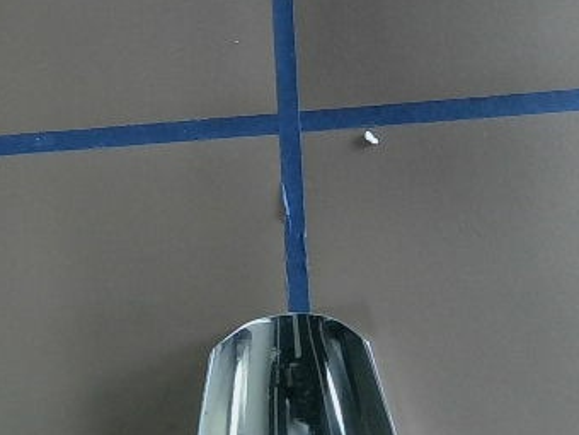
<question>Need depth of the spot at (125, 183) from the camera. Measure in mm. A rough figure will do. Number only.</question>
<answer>379</answer>
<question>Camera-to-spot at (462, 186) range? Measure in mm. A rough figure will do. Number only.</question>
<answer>362</answer>
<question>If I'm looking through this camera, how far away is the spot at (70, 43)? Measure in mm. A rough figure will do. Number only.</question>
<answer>386</answer>
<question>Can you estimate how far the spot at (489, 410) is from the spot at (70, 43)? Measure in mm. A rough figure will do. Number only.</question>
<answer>264</answer>
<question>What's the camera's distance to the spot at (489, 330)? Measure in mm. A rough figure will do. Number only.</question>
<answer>357</answer>
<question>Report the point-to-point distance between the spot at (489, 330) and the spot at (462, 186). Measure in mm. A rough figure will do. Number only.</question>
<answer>66</answer>
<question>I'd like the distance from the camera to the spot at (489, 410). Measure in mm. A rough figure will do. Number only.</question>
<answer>355</answer>
